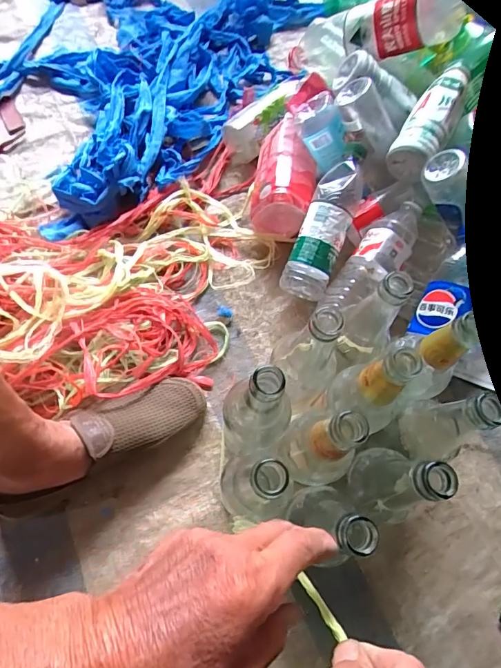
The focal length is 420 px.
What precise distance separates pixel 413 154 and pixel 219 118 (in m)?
0.381

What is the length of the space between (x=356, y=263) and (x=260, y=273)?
0.499ft

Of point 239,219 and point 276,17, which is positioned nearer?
point 239,219

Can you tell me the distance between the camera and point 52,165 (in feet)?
2.493

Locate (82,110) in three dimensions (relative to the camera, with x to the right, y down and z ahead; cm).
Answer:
(-32.0, -42.6, 79.4)

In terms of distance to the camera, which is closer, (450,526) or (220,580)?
(220,580)

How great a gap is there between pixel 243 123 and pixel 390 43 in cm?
27.9

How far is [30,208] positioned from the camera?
0.687m

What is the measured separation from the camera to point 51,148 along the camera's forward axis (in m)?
0.769

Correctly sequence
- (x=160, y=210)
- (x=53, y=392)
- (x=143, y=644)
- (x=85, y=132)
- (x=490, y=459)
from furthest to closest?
1. (x=85, y=132)
2. (x=160, y=210)
3. (x=490, y=459)
4. (x=53, y=392)
5. (x=143, y=644)

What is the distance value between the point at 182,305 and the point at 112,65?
57.6cm

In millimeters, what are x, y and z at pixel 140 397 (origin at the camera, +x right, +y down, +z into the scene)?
(-139, 80, 527)

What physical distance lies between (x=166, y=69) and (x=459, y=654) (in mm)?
1012

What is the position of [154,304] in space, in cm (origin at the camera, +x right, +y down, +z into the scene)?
(-13.5, -4.1, 58.5)

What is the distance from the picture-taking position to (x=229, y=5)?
895mm

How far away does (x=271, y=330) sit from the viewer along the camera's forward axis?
0.629 m

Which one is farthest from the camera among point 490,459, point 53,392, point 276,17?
point 276,17

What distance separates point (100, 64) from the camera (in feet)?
2.709

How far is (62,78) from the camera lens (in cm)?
84.0

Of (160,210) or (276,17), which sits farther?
(276,17)

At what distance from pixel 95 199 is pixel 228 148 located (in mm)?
253

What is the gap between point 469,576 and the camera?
52.2 cm

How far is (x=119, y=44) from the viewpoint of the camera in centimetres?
90.1
